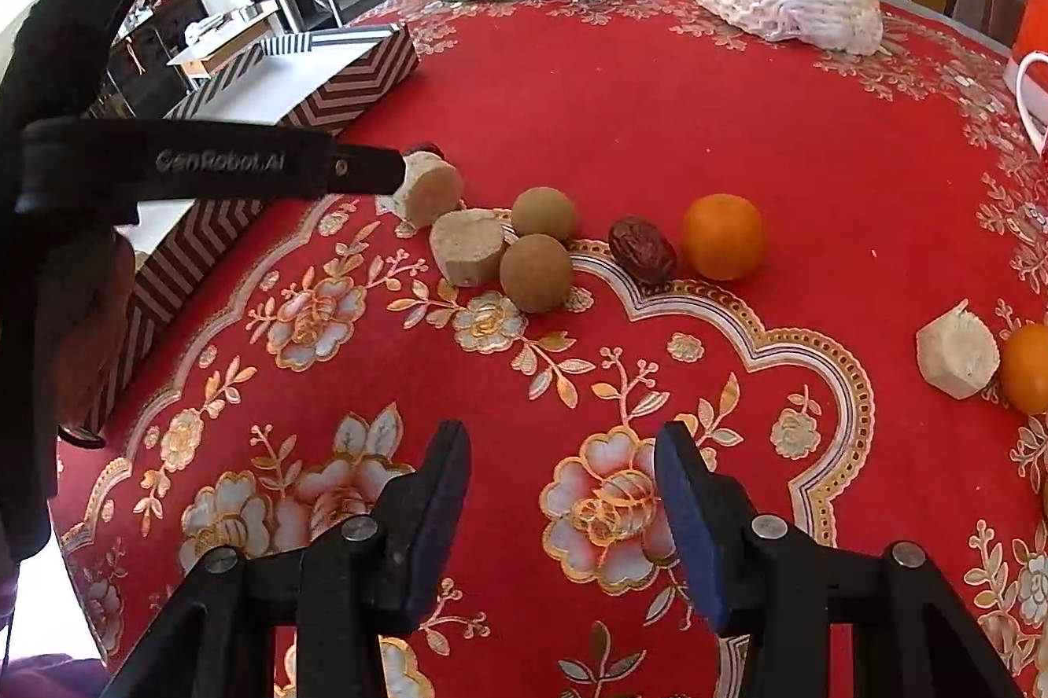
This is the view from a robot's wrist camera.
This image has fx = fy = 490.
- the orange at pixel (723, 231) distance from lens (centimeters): 15.8
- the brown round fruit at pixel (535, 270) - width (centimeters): 2.5
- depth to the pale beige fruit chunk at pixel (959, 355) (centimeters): 12.5
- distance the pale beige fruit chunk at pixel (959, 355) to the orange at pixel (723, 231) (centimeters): 9.9
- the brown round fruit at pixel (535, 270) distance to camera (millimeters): 164
